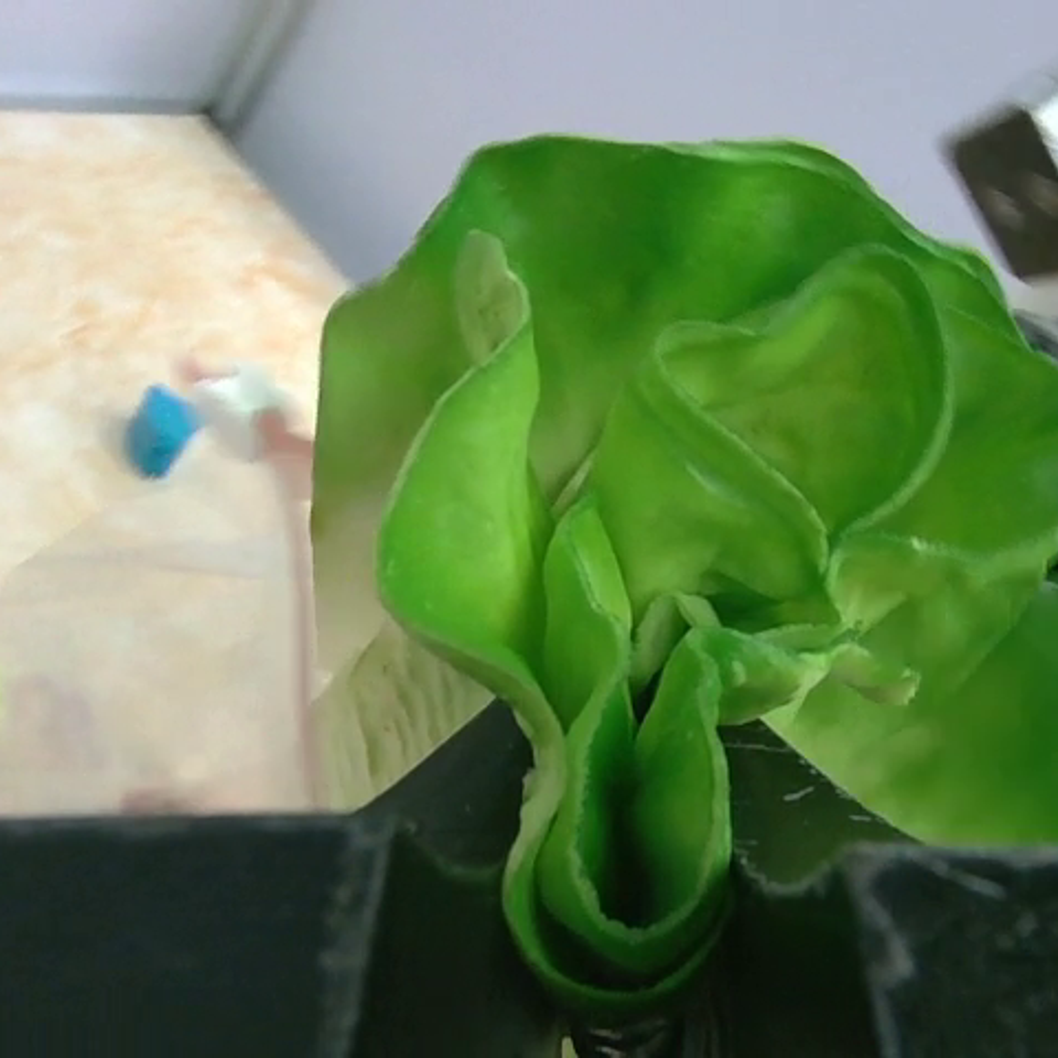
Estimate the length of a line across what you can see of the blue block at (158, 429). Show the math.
Physical size ≈ 4.4 cm
Opposite edges: (134, 467), (180, 397)
Size in the image = √((180 − 134)² + (467 − 397)²) = 84 px
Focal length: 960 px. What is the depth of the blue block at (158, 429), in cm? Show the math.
Distance = focal length × physical size ÷ size in the image = 960 × 4.4 ÷ 84 = 50.3 cm
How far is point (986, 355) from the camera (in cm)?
12.4
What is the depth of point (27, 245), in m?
0.545
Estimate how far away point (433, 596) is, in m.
0.084
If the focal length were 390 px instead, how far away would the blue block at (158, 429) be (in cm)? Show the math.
Distance = focal length × physical size ÷ size in the image = 390 × 4.4 ÷ 84 = 20.4 cm
